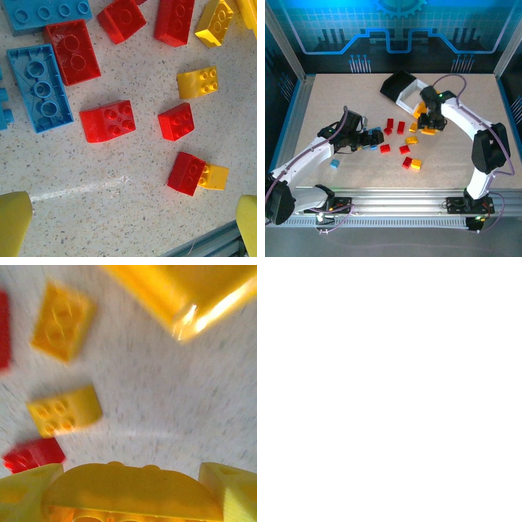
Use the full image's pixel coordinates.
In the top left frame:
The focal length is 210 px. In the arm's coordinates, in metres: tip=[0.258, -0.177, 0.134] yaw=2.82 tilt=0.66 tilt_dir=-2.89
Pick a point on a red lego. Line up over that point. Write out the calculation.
Red lego: at (188, 171)
Spot straight below the gripper: (62, 150)
Gap right in the picture: about 0.146 m
Gap up in the picture: about -0.041 m
Picture right, in the arm's axes = (cos(yaw), sin(yaw)) = (cos(2.82), sin(2.82)) = (-0.949, 0.316)
Picture up, in the arm's axes = (-sin(yaw), cos(yaw)) = (-0.316, -0.949)
Move = gap right * picture right + gap up * picture up = 0.146 * (-0.949, 0.316) + (-0.041) * (-0.316, -0.949) = (-0.126, 0.085) m
New position = tip + move = (0.258, -0.177) + (-0.126, 0.085) = (0.132, -0.092) m
Length of the move = sqrt((-0.126)^2 + 0.085^2) = 0.152 m
Lined up to begin with (within 0.02 m)? 0.152 >= 0.02, so no
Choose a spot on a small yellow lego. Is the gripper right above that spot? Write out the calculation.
Small yellow lego: at (215, 177)
Spot straight below the gripper: (62, 150)
Gap right in the picture: about 0.187 m
Gap up in the picture: about -0.054 m
Picture right, in the arm's axes = (cos(yaw), sin(yaw)) = (cos(2.82), sin(2.82)) = (-0.949, 0.316)
Picture up, in the arm's axes = (-sin(yaw), cos(yaw)) = (-0.316, -0.949)
Move = gap right * picture right + gap up * picture up = 0.187 * (-0.949, 0.316) + (-0.054) * (-0.316, -0.949) = (-0.160, 0.110) m
New position = tip + move = (0.258, -0.177) + (-0.160, 0.110) = (0.098, -0.067) m
Length of the move = sqrt((-0.160)^2 + 0.110^2) = 0.194 m
Lined up (within 0.02 m)? 0.194 >= 0.02, so no
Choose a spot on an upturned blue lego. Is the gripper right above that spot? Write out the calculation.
Upturned blue lego: at (39, 88)
Spot straight below the gripper: (62, 150)
Gap right in the picture: about -0.020 m
Gap up in the picture: about 0.057 m
Picture right, in the arm's axes = (cos(yaw), sin(yaw)) = (cos(2.82), sin(2.82)) = (-0.949, 0.316)
Picture up, in the arm's axes = (-sin(yaw), cos(yaw)) = (-0.316, -0.949)
Move = gap right * picture right + gap up * picture up = -0.020 * (-0.949, 0.316) + 0.057 * (-0.316, -0.949) = (0.001, -0.060) m
New position = tip + move = (0.258, -0.177) + (0.001, -0.060) = (0.259, -0.237) m
Length of the move = sqrt(0.001^2 + (-0.060)^2) = 0.060 m
Lined up (within 0.02 m)? 0.060 >= 0.02, so no
